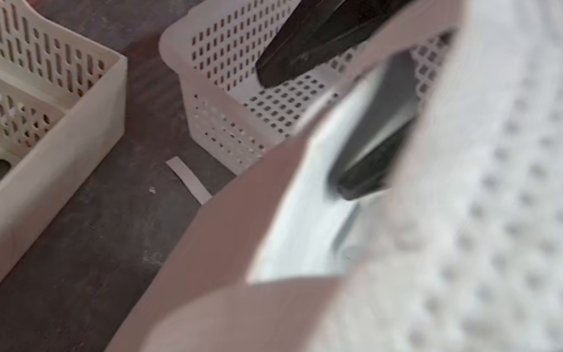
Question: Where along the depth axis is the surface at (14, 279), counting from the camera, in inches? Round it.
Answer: 13 inches

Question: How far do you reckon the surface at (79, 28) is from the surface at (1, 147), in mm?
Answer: 197 millimetres

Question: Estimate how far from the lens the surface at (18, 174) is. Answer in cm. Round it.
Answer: 30 centimetres

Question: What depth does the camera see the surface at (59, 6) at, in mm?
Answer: 552 millimetres

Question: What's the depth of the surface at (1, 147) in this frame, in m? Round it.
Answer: 0.40 metres

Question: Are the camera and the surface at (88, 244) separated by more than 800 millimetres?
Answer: nope

